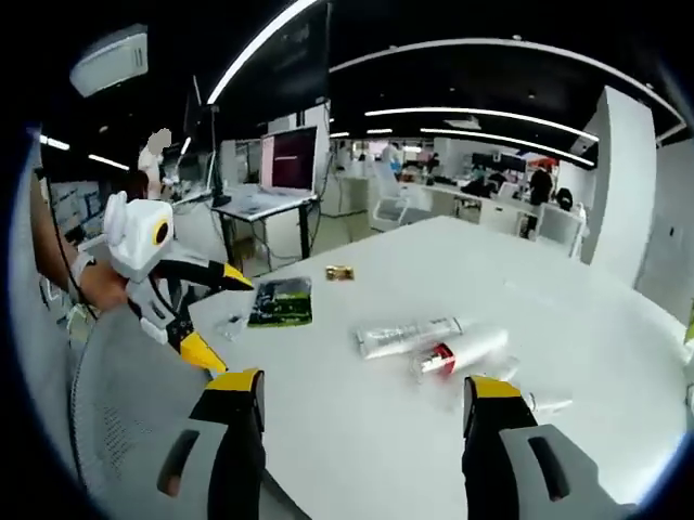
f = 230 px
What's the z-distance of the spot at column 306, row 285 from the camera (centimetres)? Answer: Around 47.0 cm.
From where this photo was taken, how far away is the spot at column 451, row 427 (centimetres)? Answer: Around 20.5 cm.
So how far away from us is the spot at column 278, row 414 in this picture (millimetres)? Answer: Around 216 mm.
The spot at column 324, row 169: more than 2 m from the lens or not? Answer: Yes.
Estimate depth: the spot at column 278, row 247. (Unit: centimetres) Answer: Around 201.5 cm.
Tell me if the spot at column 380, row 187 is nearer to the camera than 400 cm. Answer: Yes.
